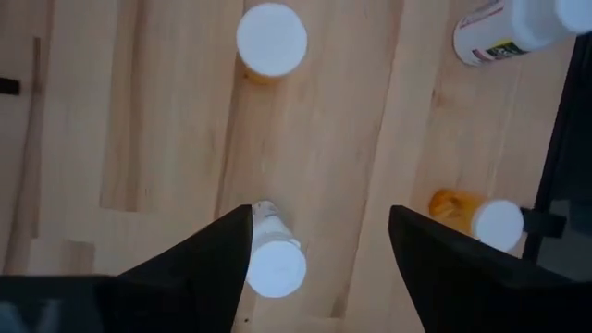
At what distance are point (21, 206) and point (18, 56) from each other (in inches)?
4.46

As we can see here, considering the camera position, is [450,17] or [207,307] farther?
[450,17]

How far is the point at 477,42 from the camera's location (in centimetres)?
25.6

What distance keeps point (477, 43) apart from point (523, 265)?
0.255 meters

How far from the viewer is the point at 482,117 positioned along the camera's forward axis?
29.7 cm

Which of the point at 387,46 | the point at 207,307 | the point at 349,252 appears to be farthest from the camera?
the point at 349,252

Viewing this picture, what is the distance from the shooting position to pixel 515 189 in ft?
1.039

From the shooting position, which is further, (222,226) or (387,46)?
(387,46)

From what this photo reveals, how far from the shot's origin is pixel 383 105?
0.905 feet

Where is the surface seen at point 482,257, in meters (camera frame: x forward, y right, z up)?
(0.067, 0.042, -0.020)

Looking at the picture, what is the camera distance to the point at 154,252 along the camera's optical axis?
256 mm

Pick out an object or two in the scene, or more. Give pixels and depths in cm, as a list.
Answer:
- white-capped bottle (276, 268): 18.8 cm

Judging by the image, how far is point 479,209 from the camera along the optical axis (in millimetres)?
238

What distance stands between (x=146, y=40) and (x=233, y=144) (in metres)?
0.105

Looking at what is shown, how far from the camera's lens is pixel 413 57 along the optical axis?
0.902 ft

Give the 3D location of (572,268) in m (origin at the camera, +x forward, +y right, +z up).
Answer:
(0.346, 0.320, -0.116)

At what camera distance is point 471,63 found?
0.282 meters

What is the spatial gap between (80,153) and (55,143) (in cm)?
1.8
